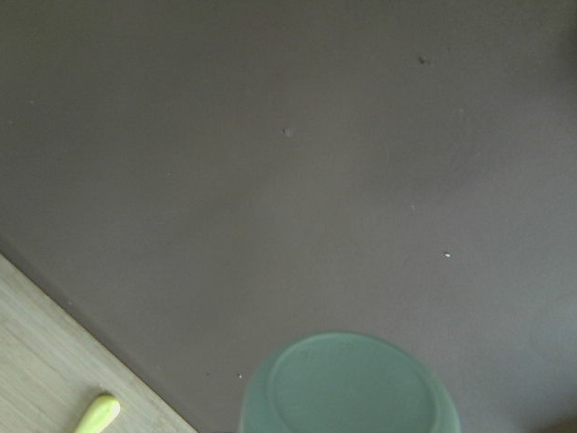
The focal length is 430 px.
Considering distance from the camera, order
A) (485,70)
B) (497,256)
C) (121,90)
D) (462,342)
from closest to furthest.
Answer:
(485,70), (121,90), (497,256), (462,342)

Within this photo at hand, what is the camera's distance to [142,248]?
326mm

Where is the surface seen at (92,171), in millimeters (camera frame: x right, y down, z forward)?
(-139, -32, 305)

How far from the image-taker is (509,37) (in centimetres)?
25.1

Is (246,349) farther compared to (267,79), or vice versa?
(246,349)

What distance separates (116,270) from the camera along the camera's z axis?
33.5 cm

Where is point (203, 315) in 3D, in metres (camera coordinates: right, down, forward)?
(-0.068, 0.079, 0.345)

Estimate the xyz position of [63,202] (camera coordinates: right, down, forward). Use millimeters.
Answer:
(-166, -11, 316)

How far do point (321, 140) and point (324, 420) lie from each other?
0.190 metres

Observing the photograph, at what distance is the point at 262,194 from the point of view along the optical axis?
0.301m

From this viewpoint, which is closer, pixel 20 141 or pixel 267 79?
pixel 267 79

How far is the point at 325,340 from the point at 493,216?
192 millimetres

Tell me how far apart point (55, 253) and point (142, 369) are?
12.4cm

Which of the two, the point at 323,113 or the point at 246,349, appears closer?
the point at 323,113

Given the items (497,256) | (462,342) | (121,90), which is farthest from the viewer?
(462,342)

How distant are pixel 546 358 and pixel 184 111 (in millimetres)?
332

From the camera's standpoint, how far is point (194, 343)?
0.357 m

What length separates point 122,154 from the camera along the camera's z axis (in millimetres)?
298

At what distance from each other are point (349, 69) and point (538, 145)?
0.131 meters

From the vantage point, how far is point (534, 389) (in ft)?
1.142

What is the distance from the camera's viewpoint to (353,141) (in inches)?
11.09

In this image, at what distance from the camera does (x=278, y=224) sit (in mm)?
309

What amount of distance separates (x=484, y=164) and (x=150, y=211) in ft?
0.768
